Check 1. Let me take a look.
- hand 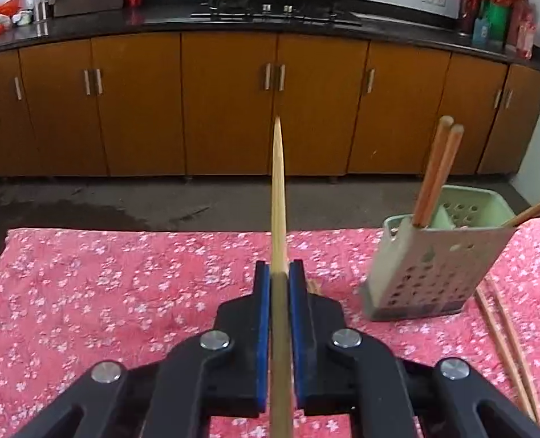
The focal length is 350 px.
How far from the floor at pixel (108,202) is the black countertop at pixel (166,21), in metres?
Approximately 0.82 m.

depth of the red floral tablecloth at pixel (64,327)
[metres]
Approximately 0.31 m.

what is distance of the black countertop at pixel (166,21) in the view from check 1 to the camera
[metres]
Approximately 1.13 m.

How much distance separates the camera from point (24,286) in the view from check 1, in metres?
Approximately 0.34 m.

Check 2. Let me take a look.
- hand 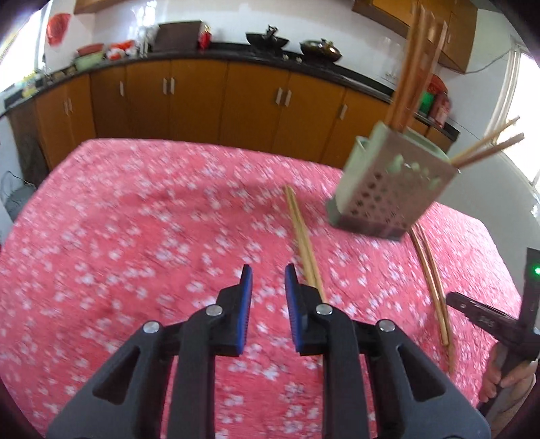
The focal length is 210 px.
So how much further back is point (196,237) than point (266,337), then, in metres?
Approximately 0.05 m.

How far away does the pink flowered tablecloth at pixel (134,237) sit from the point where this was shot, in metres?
Approximately 0.18 m.

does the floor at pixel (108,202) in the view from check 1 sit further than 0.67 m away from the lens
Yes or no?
Yes.

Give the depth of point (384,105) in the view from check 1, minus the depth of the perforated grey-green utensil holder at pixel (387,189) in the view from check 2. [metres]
1.22 m.

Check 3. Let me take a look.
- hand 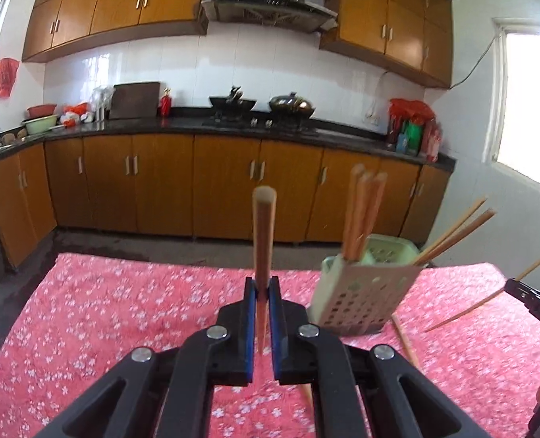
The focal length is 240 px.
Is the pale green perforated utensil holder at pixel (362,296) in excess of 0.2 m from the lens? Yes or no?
Yes.

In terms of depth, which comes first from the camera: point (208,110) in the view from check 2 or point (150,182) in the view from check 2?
Point (150,182) in the view from check 2.

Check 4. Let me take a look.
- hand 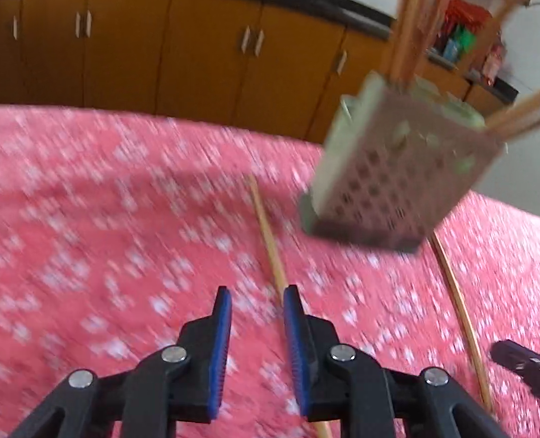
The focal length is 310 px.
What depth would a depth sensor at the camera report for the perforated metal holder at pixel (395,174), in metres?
Approximately 0.21 m.

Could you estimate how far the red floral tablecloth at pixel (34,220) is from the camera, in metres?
Approximately 0.18 m.

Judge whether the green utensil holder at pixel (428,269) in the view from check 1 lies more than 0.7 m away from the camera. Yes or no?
No.

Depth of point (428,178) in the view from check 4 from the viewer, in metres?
Approximately 0.21 m.

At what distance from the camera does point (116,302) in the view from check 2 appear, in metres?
Approximately 0.13 m.

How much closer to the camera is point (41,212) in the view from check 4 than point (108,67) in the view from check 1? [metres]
1.01 m.

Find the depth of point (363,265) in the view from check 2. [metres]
Approximately 0.22 m.

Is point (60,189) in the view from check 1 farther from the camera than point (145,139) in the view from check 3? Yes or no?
Yes.

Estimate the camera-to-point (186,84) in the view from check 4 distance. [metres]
Approximately 1.24 m.

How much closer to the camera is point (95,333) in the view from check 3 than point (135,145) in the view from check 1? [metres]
1.20 m.

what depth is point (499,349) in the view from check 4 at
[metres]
Approximately 0.18 m.

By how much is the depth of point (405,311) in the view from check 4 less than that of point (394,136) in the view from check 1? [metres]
1.30 m.

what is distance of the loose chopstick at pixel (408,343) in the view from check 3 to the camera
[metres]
Approximately 0.30 m.

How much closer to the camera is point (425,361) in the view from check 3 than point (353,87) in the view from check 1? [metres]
1.08 m.

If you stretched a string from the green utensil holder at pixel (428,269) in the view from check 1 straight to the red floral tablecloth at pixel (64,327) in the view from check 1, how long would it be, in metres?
Approximately 0.37 m.

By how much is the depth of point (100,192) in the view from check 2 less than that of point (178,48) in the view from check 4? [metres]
0.91 m.

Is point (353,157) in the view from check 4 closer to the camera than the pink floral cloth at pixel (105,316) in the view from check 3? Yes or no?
Yes.

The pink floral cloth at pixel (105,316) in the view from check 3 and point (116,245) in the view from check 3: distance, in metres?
Approximately 1.35 m.

